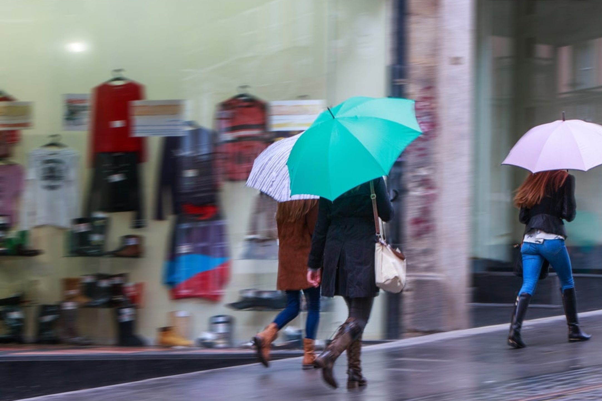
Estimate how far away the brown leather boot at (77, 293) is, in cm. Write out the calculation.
Opposite edges: (78, 277), (79, 305)
True size: about 25.9 cm
Size in pixels = sqrt((79 - 78)^2 + (305 - 277)^2) = 28 px
Focal length: about 1620 px
Depth = focal length * true size / size in pixels = 1620 * 25.9 / 28 = 1498.5 cm
